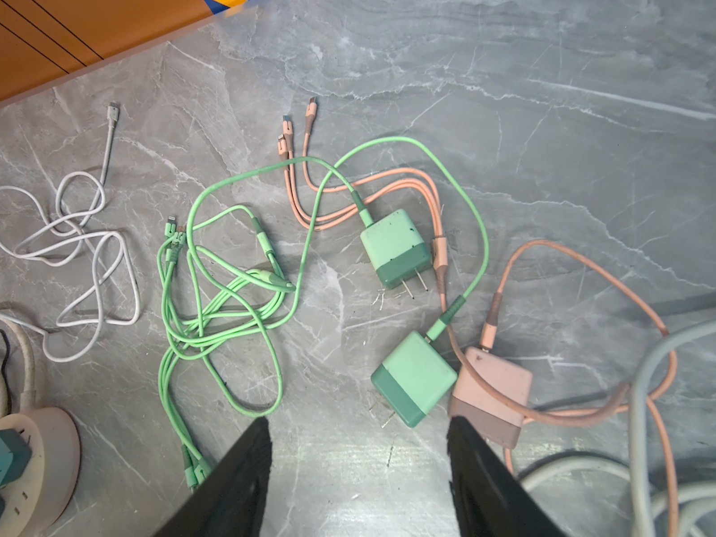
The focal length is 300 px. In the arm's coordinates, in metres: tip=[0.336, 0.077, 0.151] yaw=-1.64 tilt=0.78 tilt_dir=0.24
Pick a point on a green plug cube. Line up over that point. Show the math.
Green plug cube: pixel (412, 377)
Where the gripper would land: (404, 386)
Gap right in the image ~ 0.006 m
Gap up in the image ~ 0.005 m
Image right, in the arm's axes = (cos(yaw), sin(yaw)) = (cos(-1.64), sin(-1.64)) = (-0.069, -0.998)
Image up, in the arm's axes = (-sin(yaw), cos(yaw)) = (0.998, -0.069)
Move = gap right * image right + gap up * image up = 0.006 * (-0.069, -0.998) + 0.005 * (0.998, -0.069) = (0.005, -0.006) m
Goal = tip + move = (0.336, 0.077) + (0.005, -0.006) = (0.341, 0.071) m
Length of the move = sqrt(0.005**2 + (-0.006)**2) = 0.008 m
Lined up to begin with (within 0.02 m)? 0.008 < 0.02, so yes
